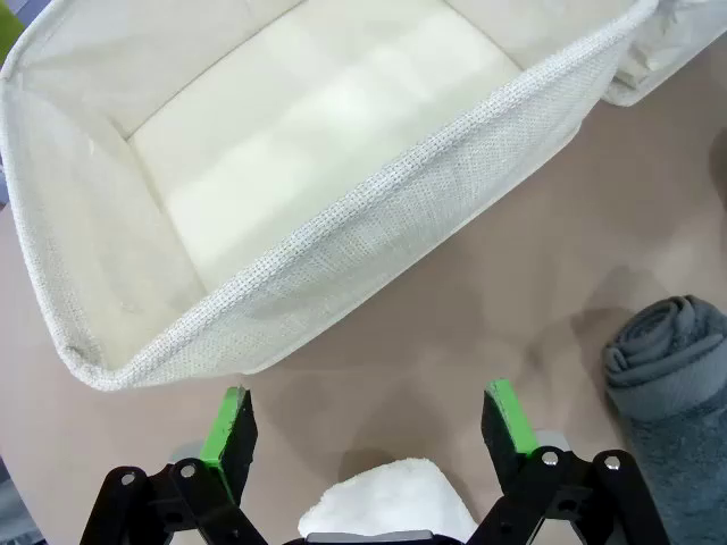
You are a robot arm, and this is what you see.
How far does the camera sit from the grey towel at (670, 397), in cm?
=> Approximately 15.1 cm.
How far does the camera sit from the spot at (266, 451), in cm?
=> Approximately 24.0 cm.
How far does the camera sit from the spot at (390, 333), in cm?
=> Approximately 23.8 cm.
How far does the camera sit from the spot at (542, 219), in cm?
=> Approximately 23.3 cm.
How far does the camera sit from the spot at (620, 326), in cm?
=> Approximately 21.9 cm.
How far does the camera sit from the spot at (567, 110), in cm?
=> Approximately 14.8 cm.
